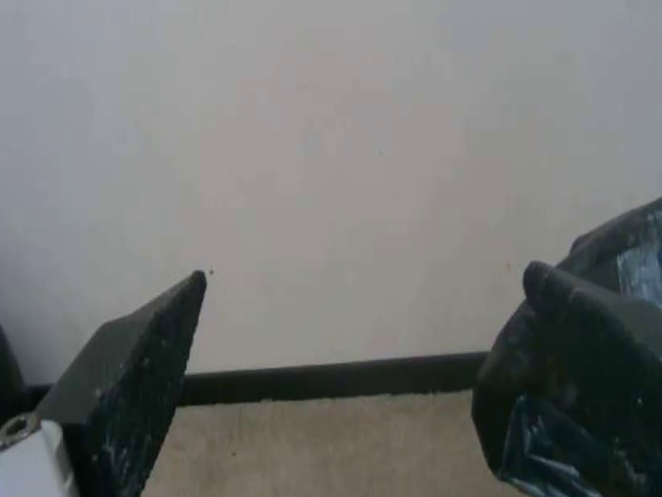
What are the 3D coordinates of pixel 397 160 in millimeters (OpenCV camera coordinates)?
(105, -105, 622)

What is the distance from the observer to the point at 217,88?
62.3cm

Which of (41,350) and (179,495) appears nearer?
(179,495)

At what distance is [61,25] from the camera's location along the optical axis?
0.627 meters

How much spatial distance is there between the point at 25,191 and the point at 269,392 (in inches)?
21.31

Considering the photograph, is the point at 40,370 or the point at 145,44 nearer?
the point at 145,44

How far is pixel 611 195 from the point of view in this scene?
1.937 ft

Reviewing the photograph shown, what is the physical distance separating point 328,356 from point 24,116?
630 mm

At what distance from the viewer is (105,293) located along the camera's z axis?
30.36 inches

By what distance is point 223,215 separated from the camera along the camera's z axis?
2.262 feet

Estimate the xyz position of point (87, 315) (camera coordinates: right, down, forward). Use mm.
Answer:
(-498, 103, 800)

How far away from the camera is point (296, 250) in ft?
2.277

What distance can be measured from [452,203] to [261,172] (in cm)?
31.5

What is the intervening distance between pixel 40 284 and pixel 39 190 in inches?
6.25

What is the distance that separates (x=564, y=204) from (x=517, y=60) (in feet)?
0.610

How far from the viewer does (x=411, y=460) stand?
600mm

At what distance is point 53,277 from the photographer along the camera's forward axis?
0.779 metres

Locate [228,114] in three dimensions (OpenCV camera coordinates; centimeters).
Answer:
(-16.5, -16.2, 63.3)

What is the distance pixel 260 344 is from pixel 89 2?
0.520 meters

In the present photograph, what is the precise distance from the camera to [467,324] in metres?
0.688
